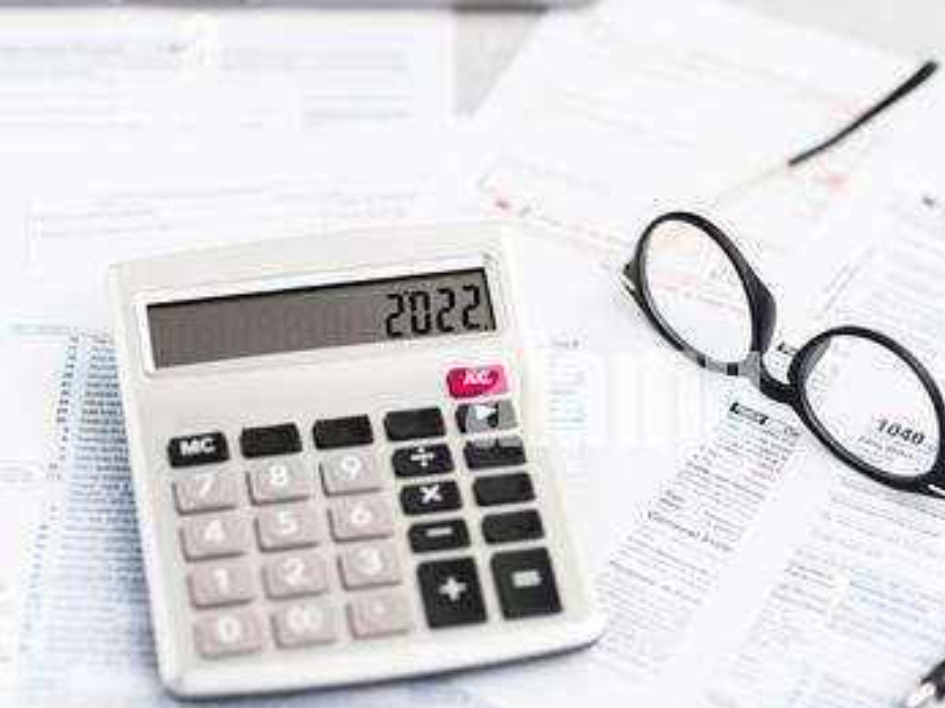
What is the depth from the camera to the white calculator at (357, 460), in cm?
62.5
